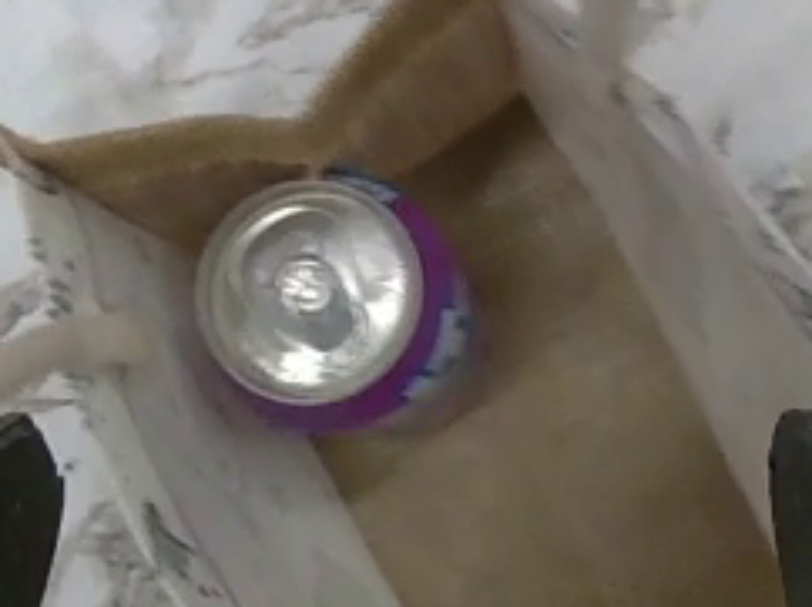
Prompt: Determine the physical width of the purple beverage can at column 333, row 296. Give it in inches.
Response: Approximately 2.6 inches

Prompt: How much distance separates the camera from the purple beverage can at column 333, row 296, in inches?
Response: Approximately 12.4 inches

